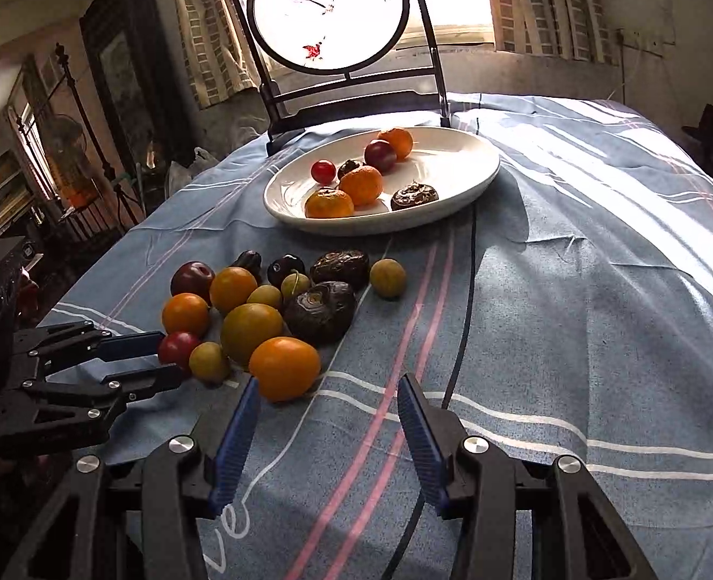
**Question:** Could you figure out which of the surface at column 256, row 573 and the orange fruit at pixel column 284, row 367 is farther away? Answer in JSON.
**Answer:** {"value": "orange fruit at pixel column 284, row 367"}

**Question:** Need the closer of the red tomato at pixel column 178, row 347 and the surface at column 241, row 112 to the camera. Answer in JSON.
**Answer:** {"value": "red tomato at pixel column 178, row 347"}

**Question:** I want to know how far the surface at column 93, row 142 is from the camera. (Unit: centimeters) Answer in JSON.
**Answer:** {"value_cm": 154.6}

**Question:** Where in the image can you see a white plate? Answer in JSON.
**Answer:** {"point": [382, 224]}

